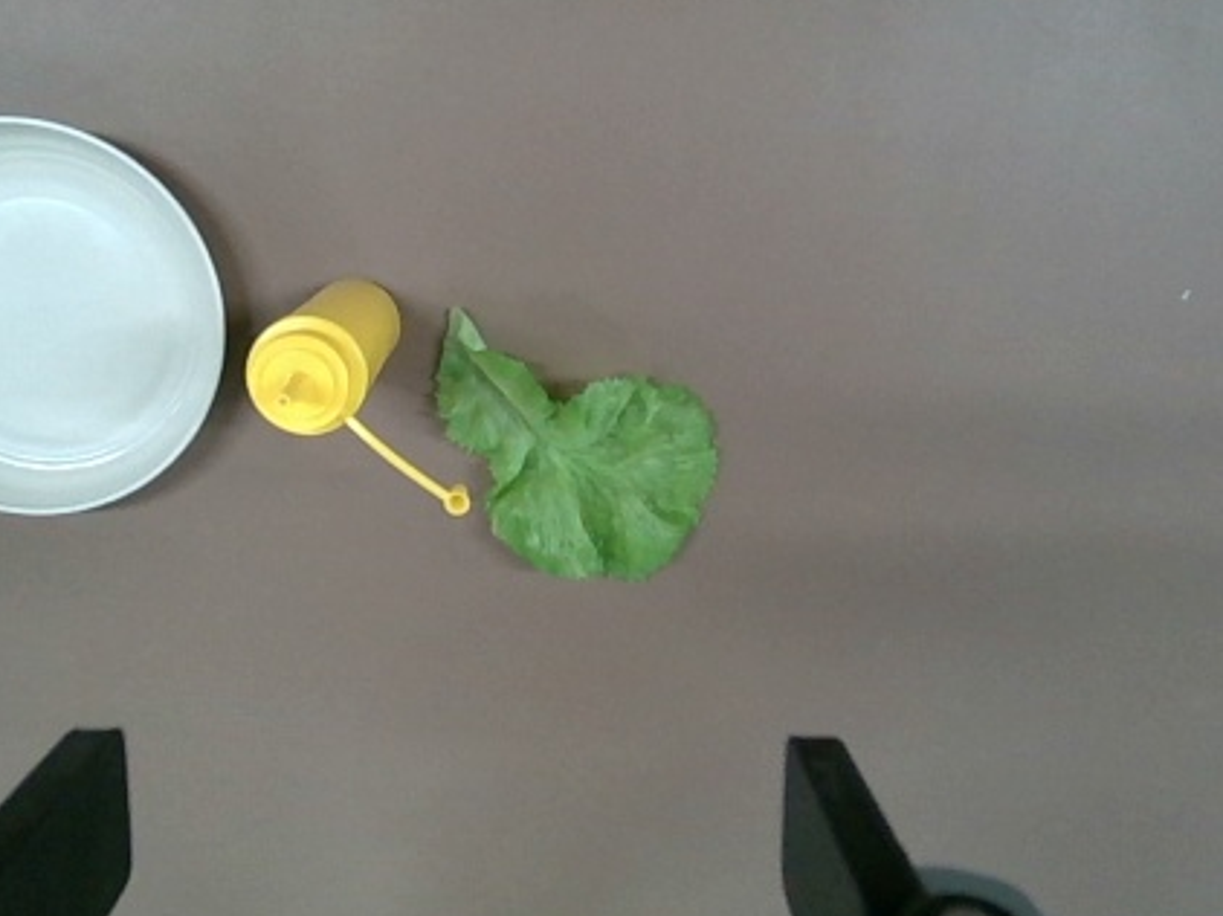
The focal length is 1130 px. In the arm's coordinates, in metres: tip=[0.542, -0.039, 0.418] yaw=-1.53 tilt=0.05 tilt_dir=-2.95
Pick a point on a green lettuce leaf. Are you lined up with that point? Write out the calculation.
Green lettuce leaf: pixel (607, 468)
Where the gripper would land: (504, 337)
Gap right in the picture ≈ 0.050 m
Gap up in the picture ≈ -0.066 m
Picture right, in the arm's axes = (cos(yaw), sin(yaw)) = (cos(-1.53), sin(-1.53)) = (0.041, -0.999)
Picture up, in the arm's axes = (-sin(yaw), cos(yaw)) = (0.999, 0.041)
Move = gap right × picture right + gap up × picture up = 0.050 × (0.041, -0.999) + (-0.066) × (0.999, 0.041) = (-0.064, -0.053) m
New position = tip + move = (0.542, -0.039) + (-0.064, -0.053) = (0.478, -0.092) m
Distance to move = √((-0.064)² + (-0.053)²) = 0.083 m
Lined up (within 0.02 m)? 0.083 ≥ 0.02, so no
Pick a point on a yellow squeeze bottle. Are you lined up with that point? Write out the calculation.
Yellow squeeze bottle: pixel (317, 363)
Where the gripper would land: (504, 337)
Gap right in the picture ≈ -0.068 m
Gap up in the picture ≈ 0.014 m, after correcting for the viewing angle (in raw pixels, the point is below the landing spot)
Picture right, in the arm's axes = (cos(yaw), sin(yaw)) = (cos(-1.53), sin(-1.53)) = (0.041, -0.999)
Picture up, in the arm's axes = (-sin(yaw), cos(yaw)) = (0.999, 0.041)
Move = gap right × picture right + gap up × picture up = -0.068 × (0.041, -0.999) + 0.014 × (0.999, 0.041) = (0.011, 0.069) m
New position = tip + move = (0.542, -0.039) + (0.011, 0.069) = (0.553, 0.030) m
Distance to move = √(0.011² + 0.069²) = 0.070 m
Lined up (within 0.02 m)? 0.070 ≥ 0.02, so no
